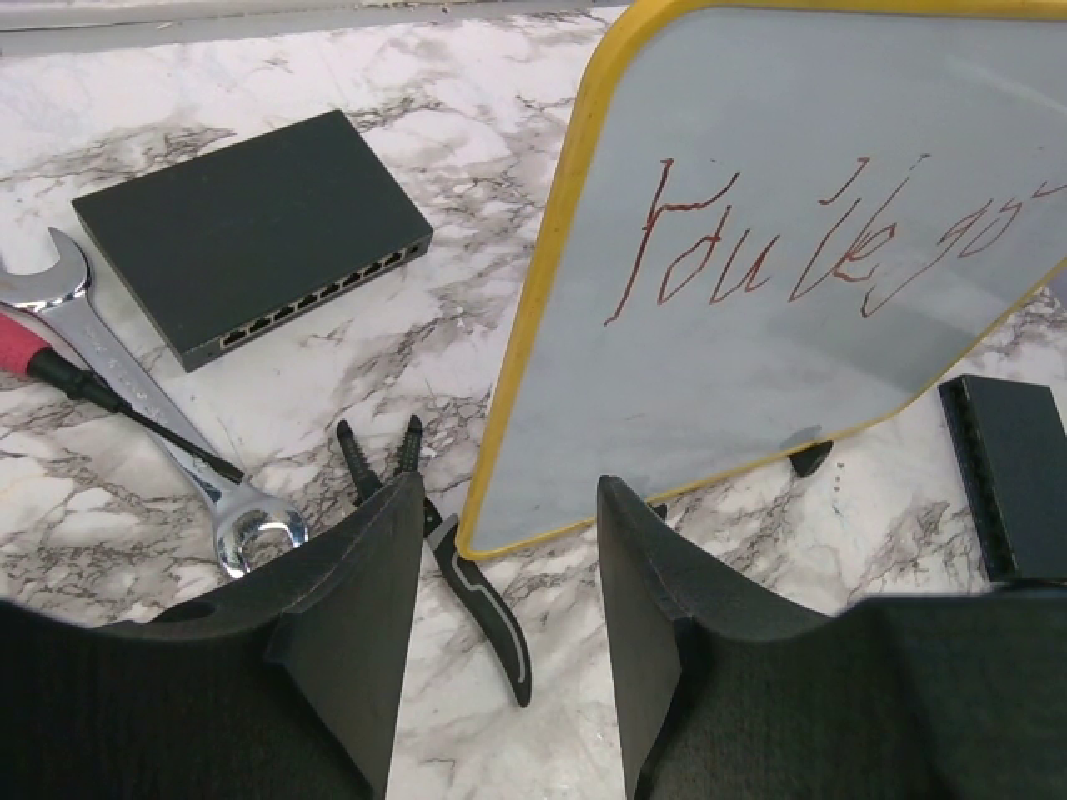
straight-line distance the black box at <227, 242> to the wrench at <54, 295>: 8.6 cm
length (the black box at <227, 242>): 15.6 cm
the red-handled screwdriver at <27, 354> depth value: 30.1 cm
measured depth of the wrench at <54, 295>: 32.4 cm
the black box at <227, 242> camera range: 34.7 cm
